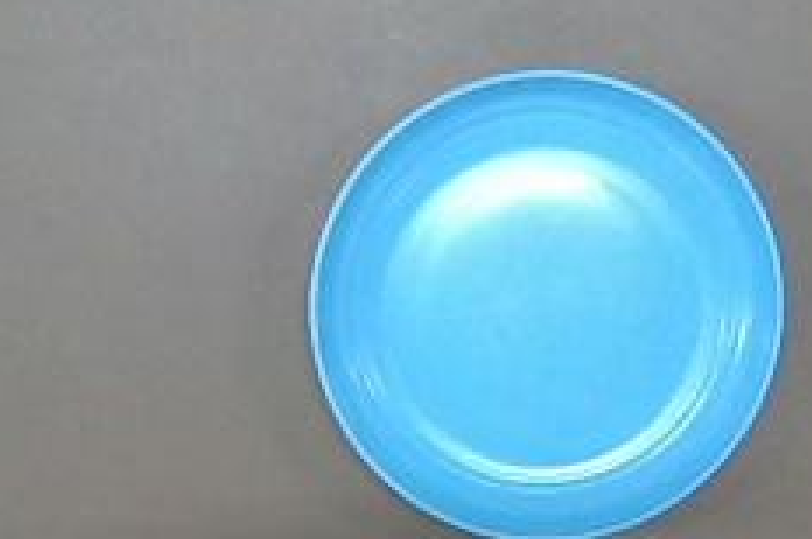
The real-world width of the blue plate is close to 19.8 cm.
